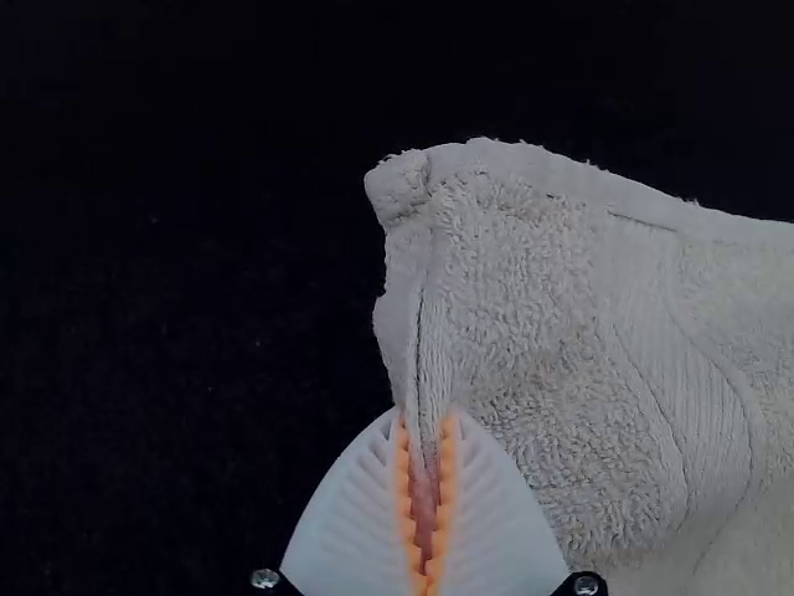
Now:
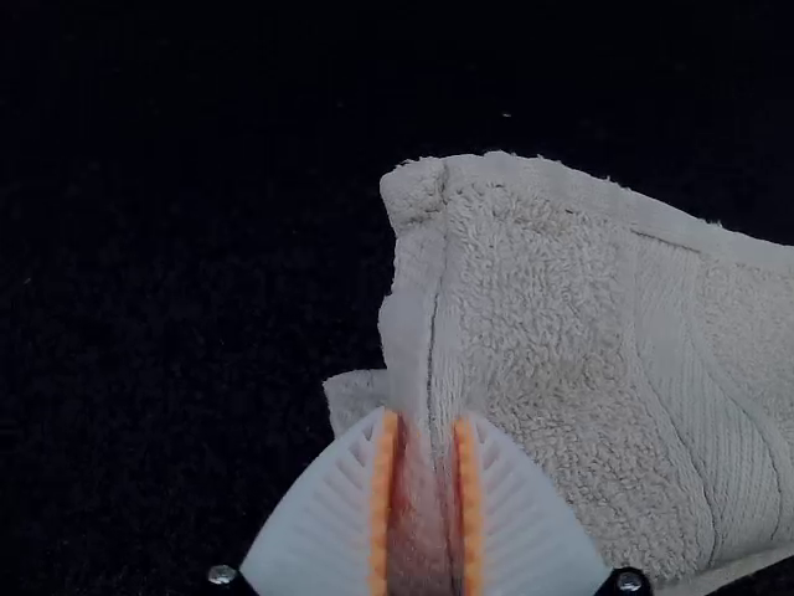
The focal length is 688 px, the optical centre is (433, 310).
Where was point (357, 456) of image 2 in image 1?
moved
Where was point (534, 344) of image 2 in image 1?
moved
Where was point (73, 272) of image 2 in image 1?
out of view
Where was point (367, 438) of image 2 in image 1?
moved
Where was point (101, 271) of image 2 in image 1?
out of view
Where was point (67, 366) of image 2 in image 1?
out of view
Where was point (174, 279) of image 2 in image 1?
out of view
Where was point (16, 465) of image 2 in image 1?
out of view
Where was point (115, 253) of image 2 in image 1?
out of view
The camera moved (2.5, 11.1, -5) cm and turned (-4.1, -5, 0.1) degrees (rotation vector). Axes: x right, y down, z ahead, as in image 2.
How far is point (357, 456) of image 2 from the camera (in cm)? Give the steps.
Same point in image 1: it moved, so can't triangulate
Estimated depth ≈ 11.4 cm
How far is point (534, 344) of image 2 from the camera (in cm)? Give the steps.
Same point in image 1: it moved, so can't triangulate
Estimated depth ≈ 15.0 cm
